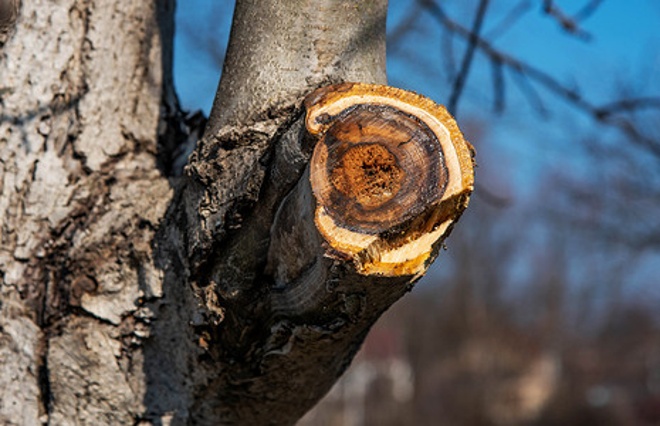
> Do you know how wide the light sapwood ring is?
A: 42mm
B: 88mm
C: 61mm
B: 88mm
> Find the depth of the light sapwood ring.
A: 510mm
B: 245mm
A: 510mm
